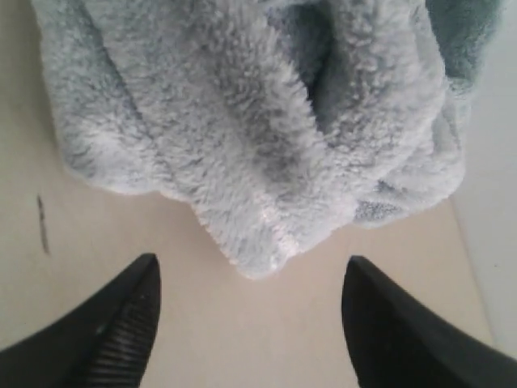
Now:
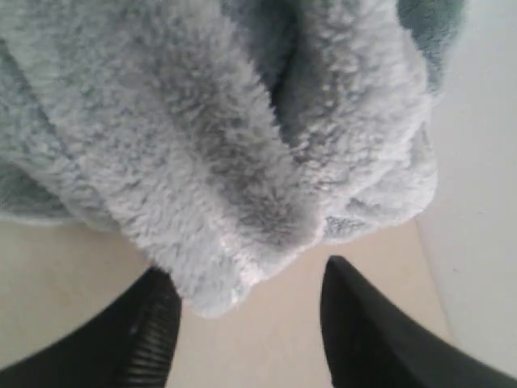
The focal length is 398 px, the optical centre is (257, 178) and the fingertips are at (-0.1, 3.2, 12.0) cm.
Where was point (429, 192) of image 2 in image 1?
[454, 179]
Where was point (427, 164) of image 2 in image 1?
[452, 153]
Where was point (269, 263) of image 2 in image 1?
[304, 237]
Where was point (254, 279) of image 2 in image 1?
[290, 250]
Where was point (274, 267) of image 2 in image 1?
[308, 241]
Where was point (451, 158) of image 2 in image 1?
[495, 155]
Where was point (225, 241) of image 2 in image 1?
[266, 214]
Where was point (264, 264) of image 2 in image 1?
[299, 237]
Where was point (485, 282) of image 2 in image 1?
out of view
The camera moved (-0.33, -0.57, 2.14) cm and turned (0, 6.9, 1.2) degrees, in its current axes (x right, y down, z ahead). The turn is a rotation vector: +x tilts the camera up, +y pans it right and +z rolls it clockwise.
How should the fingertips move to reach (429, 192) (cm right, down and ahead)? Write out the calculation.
In image 1: (454, 179)
Lens distortion: small
Without the rotation = (454, 179) rotated by (0, -6.9, -1.2) degrees = (397, 176)
Disparity in x = 397 - 429 = -32 px
Pixels from centre = 397 - 257 = 140 px
Depth = (focal length × move right - pixels from centre × move ahead) / disparity = (398 × (-0.33) - 140 × 2.14) / (-32) = (-131.34 - 299.6) / (-32) = -430.94 / (-32) = 13.5 cm
Right of the camera = (x - centre x) × depth / focal length = (429 - 257) × 13.5 / 398 = 5.8 cm
Down from the camera = (y - centre y) × depth / focal length = (192 - 178) × 13.5 / 398 = 0.5 cm
Offset = (right, down, depth) - fingertips = (5.8, 0.5, 13.5) - (-0.1, 3.2, 12.0) = (5.9, -2.7, 1.5) cm
Would closing now pinch that exact spot? no
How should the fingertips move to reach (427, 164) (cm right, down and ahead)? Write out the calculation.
In image 1: (452, 153)
Lens distortion: small
Without the rotation = (452, 153) rotated by (0, -6.9, -1.2) degrees = (395, 151)
Disparity in x = 395 - 427 = -32 px
Pixels from centre = 395 - 257 = 138 px
Depth = (focal length × move right - pixels from centre × move ahead) / disparity = (398 × (-0.33) - 138 × 2.14) / (-32) = (-131.34 - 295.32) / (-32) = -426.66 / (-32) = 13.3 cm
Right of the camera = (x - centre x) × depth / focal length = (427 - 257) × 13.3 / 398 = 5.7 cm
Down from the camera = (y - centre y) × depth / focal length = (164 - 178) × 13.3 / 398 = -0.5 cm
Offset = (right, down, depth) - fingertips = (5.7, -0.5, 13.3) - (-0.1, 3.2, 12.0) = (5.8, -3.7, 1.3) cm
Would closing now pinch that exact spot? no
